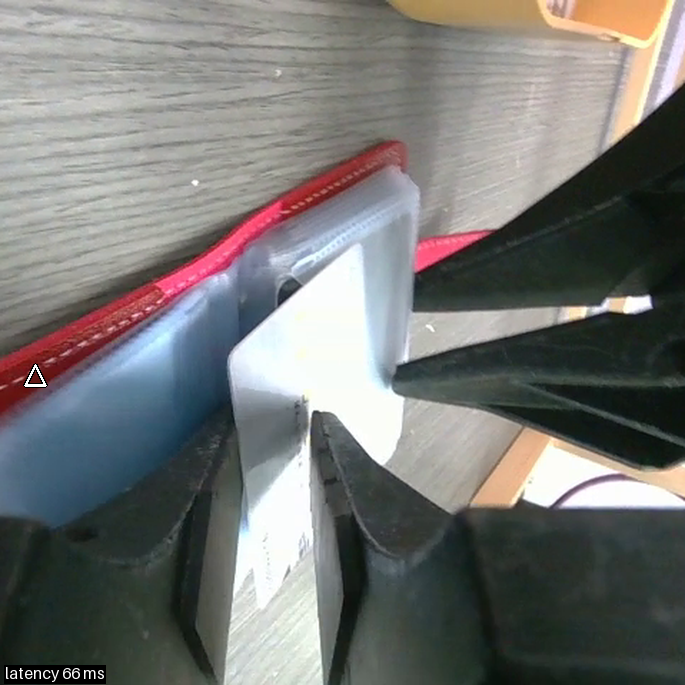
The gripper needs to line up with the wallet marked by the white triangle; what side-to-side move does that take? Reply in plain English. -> Best guess: 4.0 cm to the left.
